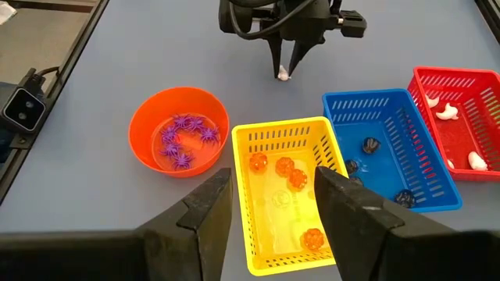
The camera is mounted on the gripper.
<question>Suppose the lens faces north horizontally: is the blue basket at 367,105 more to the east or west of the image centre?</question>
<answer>east</answer>
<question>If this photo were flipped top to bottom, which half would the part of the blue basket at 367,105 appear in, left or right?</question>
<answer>right</answer>
